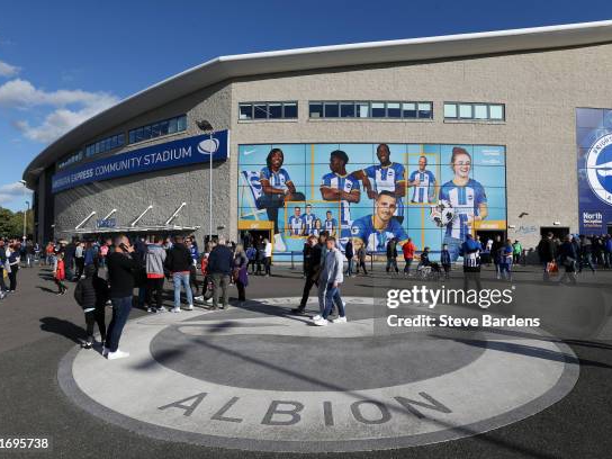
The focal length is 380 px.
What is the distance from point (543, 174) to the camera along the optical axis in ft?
84.2

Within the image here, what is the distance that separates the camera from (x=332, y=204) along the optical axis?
25.1 metres

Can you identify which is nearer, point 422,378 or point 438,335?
point 422,378

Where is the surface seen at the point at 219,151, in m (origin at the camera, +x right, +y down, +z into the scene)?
(-5.79, -5.27, 25.96)

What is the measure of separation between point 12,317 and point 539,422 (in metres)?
10.2

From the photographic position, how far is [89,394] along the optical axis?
169 inches

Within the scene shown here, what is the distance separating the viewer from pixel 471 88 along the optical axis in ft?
83.9

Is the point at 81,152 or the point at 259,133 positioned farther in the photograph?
the point at 81,152

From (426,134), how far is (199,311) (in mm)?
20931

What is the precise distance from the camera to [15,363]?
541cm

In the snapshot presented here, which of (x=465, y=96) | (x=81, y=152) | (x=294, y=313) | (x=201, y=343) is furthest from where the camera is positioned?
(x=81, y=152)

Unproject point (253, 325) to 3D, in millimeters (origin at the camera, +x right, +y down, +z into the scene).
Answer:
(-1001, 1844, 7383)

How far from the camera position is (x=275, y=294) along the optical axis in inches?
471

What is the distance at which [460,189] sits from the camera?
2526 centimetres

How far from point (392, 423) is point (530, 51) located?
3013cm

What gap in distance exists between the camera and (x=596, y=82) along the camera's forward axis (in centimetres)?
2622

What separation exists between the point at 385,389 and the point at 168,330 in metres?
4.44

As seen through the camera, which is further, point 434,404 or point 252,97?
point 252,97

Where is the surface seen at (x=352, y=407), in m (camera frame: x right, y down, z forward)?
(0.47, 1.80, 3.88)

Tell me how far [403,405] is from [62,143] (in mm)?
47958

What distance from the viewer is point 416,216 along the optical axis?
2496cm

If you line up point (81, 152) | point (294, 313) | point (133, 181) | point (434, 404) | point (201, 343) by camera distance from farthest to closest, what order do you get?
point (81, 152) > point (133, 181) > point (294, 313) > point (201, 343) > point (434, 404)

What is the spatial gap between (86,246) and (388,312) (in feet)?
42.4
